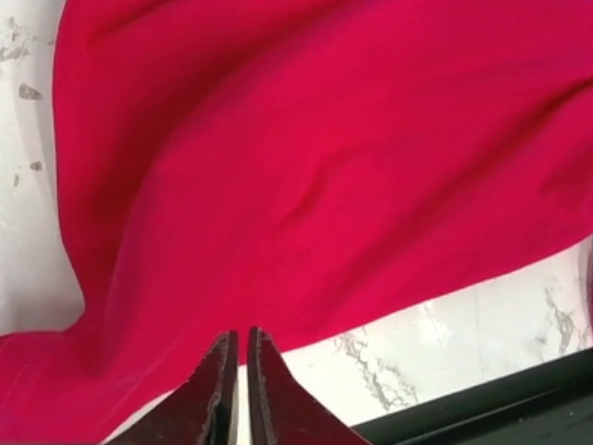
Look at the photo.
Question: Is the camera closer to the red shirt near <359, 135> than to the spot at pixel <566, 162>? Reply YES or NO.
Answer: YES

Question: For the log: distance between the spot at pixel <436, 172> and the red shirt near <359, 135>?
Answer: About 5.6 cm apart.

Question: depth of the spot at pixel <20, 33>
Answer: It's 26.3 cm away.

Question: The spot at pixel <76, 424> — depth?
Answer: The camera is 24.6 cm from the spot at pixel <76, 424>.

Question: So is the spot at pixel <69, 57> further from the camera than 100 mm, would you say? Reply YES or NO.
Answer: YES

